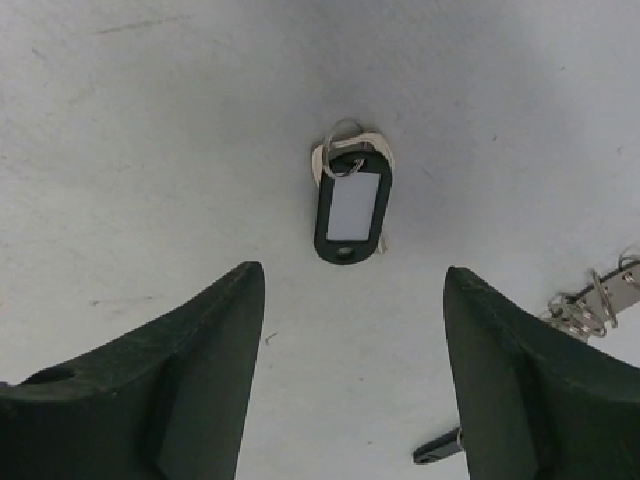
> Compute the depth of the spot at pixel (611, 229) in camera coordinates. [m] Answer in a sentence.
The z-distance from the camera to the spot at pixel (611, 229) is 0.208 metres.
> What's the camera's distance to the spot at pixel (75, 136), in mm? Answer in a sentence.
The spot at pixel (75, 136) appears at a camera distance of 150 millimetres.
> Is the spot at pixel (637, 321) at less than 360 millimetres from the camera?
yes
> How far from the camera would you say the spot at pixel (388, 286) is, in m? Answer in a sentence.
The spot at pixel (388, 286) sits 0.213 metres from the camera.
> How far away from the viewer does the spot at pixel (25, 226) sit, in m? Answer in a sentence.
The distance from the camera to the spot at pixel (25, 226) is 0.169 metres.
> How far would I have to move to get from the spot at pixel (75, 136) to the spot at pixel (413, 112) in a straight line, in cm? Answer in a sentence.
The Euclidean distance from the spot at pixel (75, 136) to the spot at pixel (413, 112) measures 9.3 centimetres.
